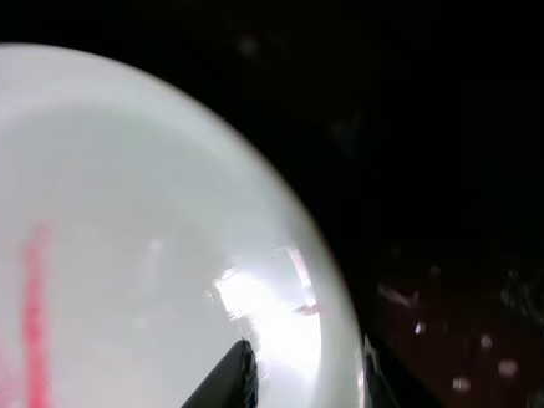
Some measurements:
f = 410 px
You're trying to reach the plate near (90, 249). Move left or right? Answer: I'd say left.
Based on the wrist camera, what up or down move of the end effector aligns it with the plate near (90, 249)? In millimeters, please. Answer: 5 mm up in the tool frame.
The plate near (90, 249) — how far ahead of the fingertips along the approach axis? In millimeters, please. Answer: 49 mm.
